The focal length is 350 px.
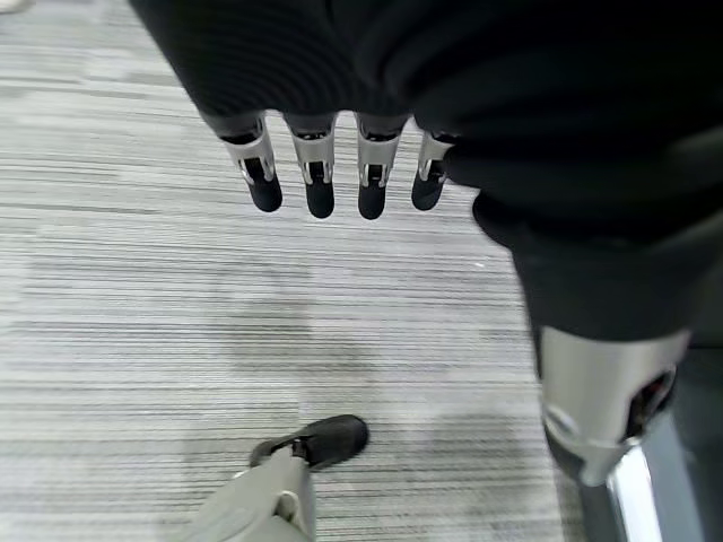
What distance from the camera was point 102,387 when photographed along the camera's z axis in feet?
1.799

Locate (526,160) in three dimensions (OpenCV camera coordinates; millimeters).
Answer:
(21, -17, 47)

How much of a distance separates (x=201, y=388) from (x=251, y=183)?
494 millimetres

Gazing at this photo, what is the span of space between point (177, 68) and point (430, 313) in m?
0.612

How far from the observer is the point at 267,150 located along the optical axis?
0.485 ft

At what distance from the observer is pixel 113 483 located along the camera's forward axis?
1.677 feet

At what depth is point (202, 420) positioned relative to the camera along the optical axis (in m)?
0.551

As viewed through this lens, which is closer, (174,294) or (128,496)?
(128,496)

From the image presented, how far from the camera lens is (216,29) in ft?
0.187

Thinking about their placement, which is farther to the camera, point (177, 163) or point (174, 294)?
point (177, 163)

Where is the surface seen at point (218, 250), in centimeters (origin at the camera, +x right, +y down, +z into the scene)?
(-27.1, -7.7, 64.6)

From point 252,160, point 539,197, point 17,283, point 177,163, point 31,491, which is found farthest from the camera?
point 177,163

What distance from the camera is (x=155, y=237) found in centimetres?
64.1

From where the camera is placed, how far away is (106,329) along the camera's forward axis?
578 mm

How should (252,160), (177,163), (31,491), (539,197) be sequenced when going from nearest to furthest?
1. (539,197)
2. (252,160)
3. (31,491)
4. (177,163)

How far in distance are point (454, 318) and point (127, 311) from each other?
22.19 inches

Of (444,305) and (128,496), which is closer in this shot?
(128,496)

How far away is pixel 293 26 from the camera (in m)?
0.057

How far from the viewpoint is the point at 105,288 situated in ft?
1.967

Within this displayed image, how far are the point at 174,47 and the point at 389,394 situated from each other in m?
0.580

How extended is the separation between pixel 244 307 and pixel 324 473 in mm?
300

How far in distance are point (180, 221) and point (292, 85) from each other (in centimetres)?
67.7

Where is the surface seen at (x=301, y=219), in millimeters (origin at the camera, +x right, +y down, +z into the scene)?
(-130, -142, 687)
